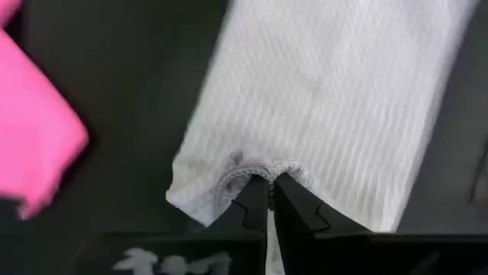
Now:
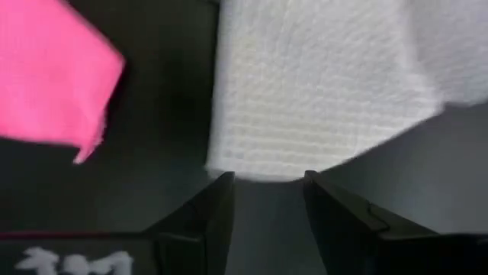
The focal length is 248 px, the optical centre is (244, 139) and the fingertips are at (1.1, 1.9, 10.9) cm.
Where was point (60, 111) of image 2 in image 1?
[21, 166]
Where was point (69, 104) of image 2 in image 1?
[31, 161]
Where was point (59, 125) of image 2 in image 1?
[16, 179]
